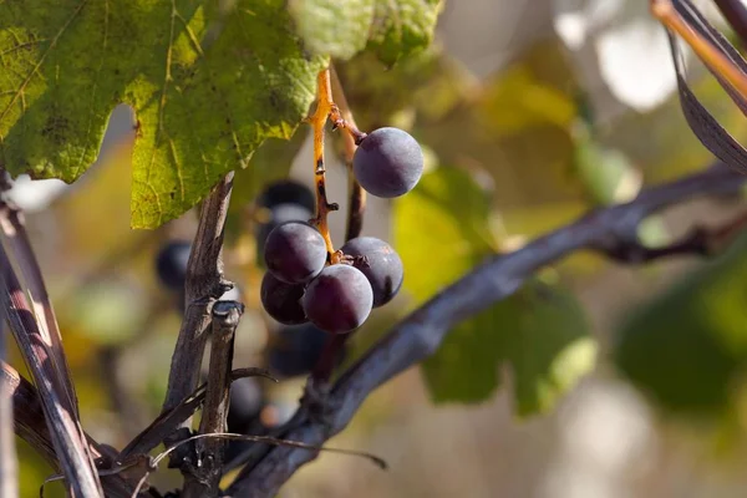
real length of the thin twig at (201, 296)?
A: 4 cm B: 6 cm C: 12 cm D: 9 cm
B
